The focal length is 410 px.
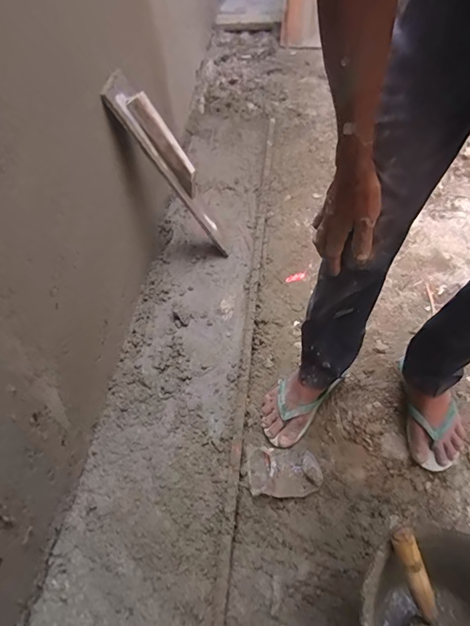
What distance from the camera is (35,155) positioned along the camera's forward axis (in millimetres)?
662

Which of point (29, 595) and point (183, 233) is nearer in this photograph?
point (29, 595)

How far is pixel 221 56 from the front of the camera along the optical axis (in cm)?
214.3

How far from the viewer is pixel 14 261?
2.005 ft

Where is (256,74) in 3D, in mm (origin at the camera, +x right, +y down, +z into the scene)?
(107, -1177, 2029)

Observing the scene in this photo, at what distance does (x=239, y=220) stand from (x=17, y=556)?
1030 mm

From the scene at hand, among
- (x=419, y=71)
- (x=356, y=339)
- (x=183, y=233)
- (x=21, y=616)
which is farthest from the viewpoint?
(x=183, y=233)

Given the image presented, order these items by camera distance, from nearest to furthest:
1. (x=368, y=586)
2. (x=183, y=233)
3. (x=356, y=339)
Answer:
1. (x=368, y=586)
2. (x=356, y=339)
3. (x=183, y=233)

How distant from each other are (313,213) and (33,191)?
3.112 ft

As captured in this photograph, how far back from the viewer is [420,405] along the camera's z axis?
2.974 ft

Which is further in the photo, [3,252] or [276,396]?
[276,396]

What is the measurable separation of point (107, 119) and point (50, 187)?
311mm

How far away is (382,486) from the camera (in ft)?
2.877

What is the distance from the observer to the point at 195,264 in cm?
120.6

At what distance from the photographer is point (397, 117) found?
0.506 m

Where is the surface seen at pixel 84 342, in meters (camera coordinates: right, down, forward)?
(-0.307, 0.059, 0.839)

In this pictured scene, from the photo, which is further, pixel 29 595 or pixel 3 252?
pixel 29 595

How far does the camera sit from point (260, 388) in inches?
40.43

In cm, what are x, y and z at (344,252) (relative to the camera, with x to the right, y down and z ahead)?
(16.7, -9.3, 63.1)

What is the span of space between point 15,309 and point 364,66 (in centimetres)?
56.5

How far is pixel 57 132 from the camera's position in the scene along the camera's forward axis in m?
0.750

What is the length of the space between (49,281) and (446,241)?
1112mm

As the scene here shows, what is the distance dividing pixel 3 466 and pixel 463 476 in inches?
34.75
